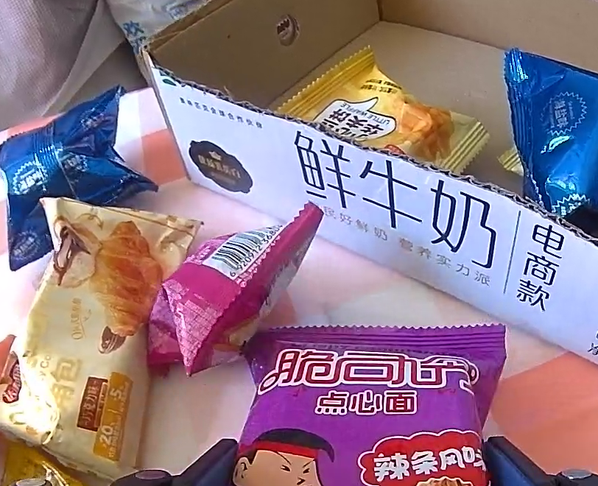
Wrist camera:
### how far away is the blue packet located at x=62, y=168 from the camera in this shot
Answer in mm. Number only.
254

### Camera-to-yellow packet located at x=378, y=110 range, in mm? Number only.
243

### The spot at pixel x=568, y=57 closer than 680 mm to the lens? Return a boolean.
true

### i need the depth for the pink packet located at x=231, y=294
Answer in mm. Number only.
179

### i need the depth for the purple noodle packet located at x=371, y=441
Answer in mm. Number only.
118

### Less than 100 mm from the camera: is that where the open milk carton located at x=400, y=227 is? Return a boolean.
false

